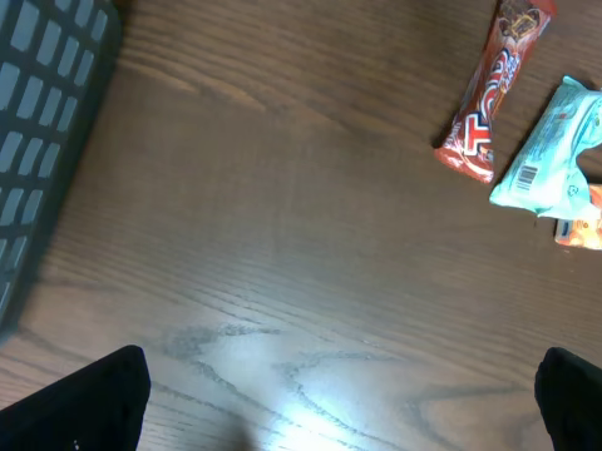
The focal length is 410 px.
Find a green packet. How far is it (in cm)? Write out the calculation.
Pixel: (543, 187)
Opposite edges: (540, 215), (596, 91)
Apparent size = √((596 − 540)² + (215 − 91)²) = 136 px
Real size ≈ 10.5 cm
Depth = focal length × real size / apparent size = 410 × 10.5 / 136 = 31.7 cm
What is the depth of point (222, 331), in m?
0.36
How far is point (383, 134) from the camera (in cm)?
35.9
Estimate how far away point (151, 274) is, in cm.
35.5
